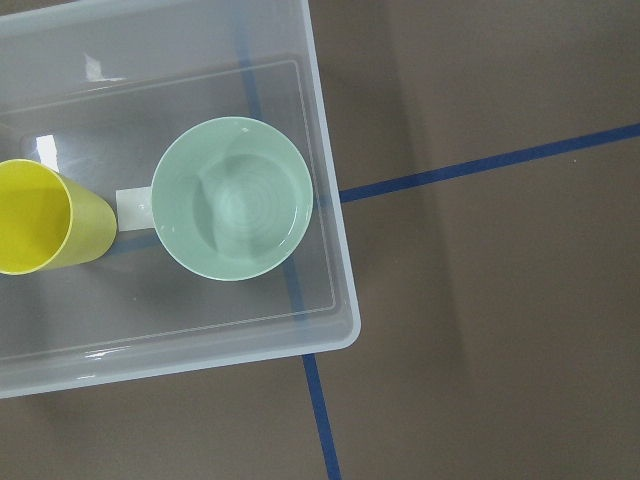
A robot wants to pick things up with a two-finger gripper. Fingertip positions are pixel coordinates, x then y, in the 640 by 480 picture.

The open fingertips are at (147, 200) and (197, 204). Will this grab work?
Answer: Yes

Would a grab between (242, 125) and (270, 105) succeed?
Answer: No

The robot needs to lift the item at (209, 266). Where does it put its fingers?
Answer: [[267, 164], [290, 130]]

